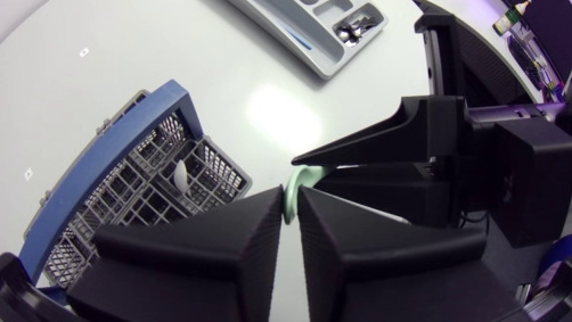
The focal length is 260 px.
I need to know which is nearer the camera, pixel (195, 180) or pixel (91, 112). pixel (195, 180)
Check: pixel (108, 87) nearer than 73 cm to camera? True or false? true
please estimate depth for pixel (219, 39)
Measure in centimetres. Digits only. 40.6
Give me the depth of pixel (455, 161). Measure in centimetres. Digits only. 11.0
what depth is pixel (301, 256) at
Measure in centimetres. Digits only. 34.3
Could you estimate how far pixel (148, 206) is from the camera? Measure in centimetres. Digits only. 20.2
